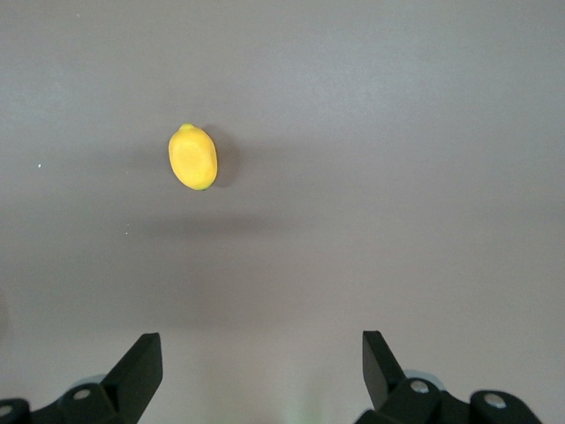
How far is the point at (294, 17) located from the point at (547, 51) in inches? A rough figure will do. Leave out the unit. 14
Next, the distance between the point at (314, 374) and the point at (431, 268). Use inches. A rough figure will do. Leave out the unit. 11
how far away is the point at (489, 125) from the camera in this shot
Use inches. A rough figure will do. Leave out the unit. 19
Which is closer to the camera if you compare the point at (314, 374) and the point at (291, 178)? point at (291, 178)
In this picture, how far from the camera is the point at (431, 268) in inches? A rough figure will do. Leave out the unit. 21
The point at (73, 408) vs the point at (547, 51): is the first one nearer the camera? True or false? True.
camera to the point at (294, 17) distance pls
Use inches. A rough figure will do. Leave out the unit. 18
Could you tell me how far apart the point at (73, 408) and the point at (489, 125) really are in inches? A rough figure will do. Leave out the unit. 22
